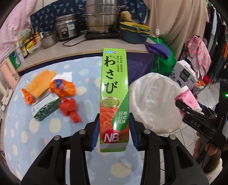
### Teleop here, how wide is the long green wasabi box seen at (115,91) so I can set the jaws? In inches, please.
1.5

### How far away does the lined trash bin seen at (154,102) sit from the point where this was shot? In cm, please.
46.1

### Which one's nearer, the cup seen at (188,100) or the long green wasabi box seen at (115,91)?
long green wasabi box

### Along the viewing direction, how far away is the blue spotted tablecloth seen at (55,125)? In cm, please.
22.3

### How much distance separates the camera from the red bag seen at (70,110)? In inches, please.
9.3

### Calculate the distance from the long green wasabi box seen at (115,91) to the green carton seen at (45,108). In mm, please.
253

